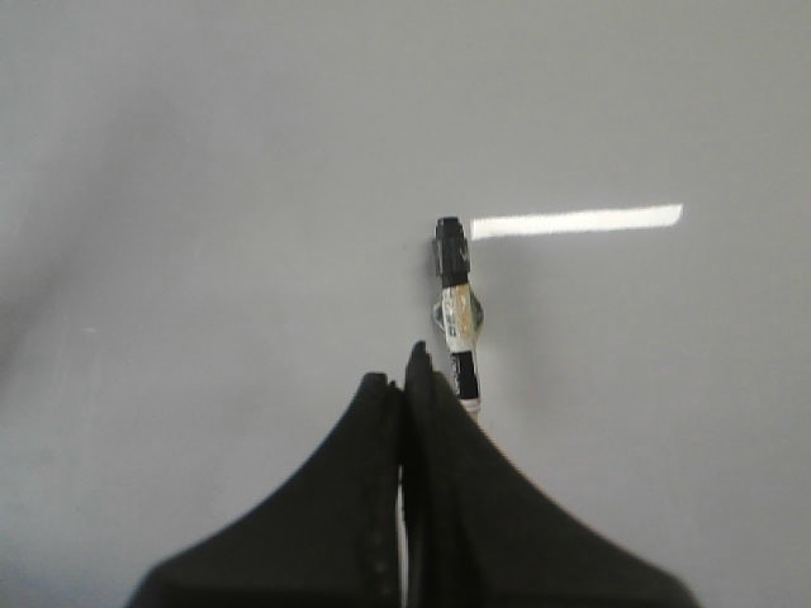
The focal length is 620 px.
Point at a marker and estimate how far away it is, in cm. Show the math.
Pixel: (458, 310)
Edge pixels: (435, 317), (482, 317)
Apparent span = 482 - 435 = 47 px
True span ≈ 2.8 cm
Depth = focal length · true span / apparent span = 620 · 2.8 / 47 = 36.9 cm
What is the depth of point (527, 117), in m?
0.38
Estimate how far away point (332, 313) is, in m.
0.38
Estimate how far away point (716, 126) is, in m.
0.37
